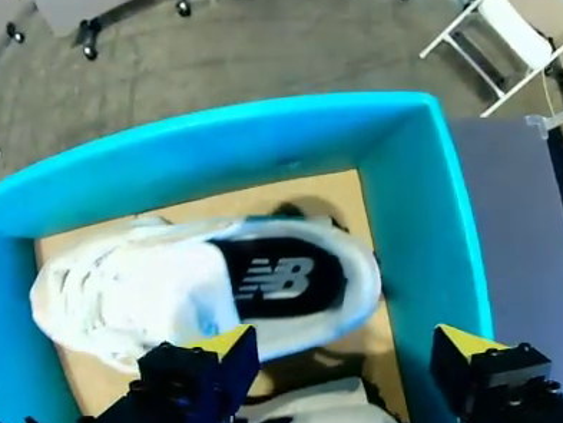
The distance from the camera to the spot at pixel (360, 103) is 5.5 inches.
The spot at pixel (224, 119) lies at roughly 5.3 inches from the camera.
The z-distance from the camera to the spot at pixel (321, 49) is 46.2 inches.
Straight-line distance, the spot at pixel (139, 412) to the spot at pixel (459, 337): 4.0 inches.
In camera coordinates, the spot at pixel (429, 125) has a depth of 5.8 inches.
